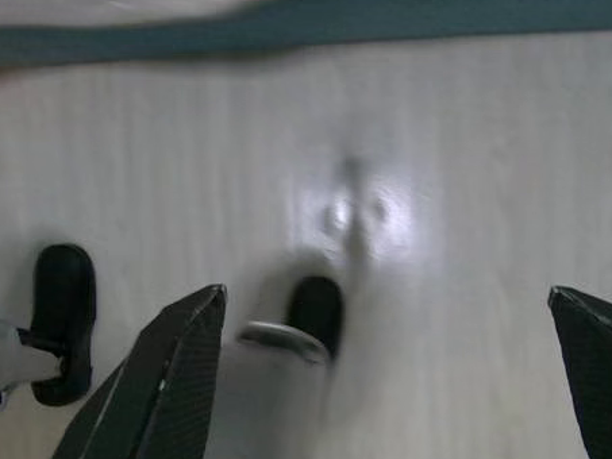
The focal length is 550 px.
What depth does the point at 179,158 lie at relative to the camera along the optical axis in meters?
0.64

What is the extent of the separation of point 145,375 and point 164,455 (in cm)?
1.1

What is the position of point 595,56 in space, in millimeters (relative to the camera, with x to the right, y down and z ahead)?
(335, -201, 609)

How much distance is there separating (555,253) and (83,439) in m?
0.63

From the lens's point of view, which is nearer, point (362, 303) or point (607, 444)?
point (607, 444)

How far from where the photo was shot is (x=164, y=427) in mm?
78

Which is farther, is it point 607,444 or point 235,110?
point 235,110

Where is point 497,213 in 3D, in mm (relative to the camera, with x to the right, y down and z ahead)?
(223, -18, 619)

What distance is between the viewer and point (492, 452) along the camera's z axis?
62.5cm

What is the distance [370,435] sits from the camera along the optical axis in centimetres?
63.7

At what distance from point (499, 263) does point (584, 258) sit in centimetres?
9.9

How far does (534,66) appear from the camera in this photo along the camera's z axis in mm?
613

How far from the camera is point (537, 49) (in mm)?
614

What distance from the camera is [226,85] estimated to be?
63.8cm

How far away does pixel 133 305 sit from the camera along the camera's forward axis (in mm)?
648

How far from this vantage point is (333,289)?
61.9 cm

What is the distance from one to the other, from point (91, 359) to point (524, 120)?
0.57m

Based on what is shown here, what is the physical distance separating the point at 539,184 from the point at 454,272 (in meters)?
0.14

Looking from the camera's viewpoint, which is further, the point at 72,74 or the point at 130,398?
the point at 72,74

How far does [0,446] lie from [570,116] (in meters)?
0.77

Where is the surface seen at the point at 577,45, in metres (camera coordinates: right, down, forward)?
(0.315, -0.214, 0.610)
